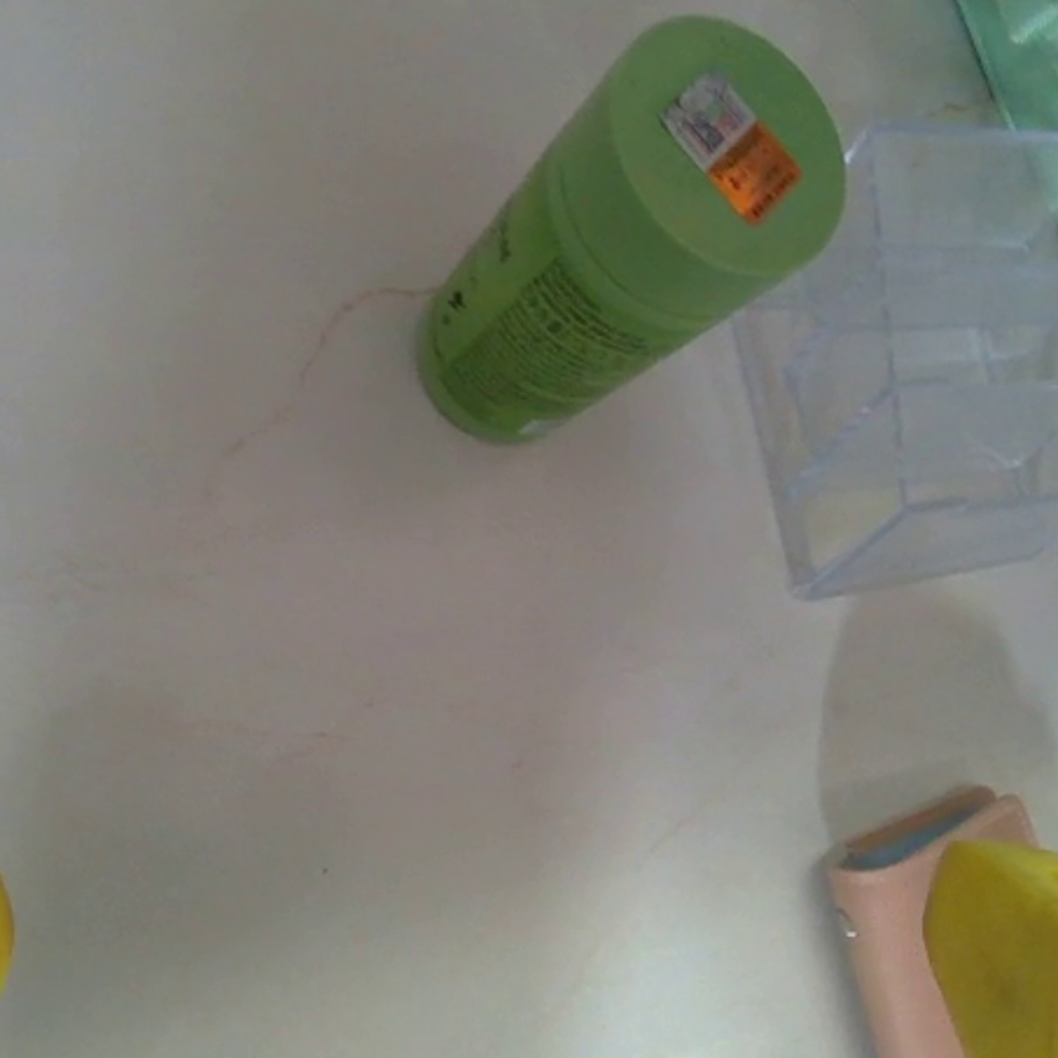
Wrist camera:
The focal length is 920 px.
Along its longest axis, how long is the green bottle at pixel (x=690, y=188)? approx. 10.9 cm
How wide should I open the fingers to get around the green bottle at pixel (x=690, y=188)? approx. 4.5 cm
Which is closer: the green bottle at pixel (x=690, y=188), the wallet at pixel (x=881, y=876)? the green bottle
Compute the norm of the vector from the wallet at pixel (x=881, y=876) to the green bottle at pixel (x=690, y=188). approx. 19.6 cm
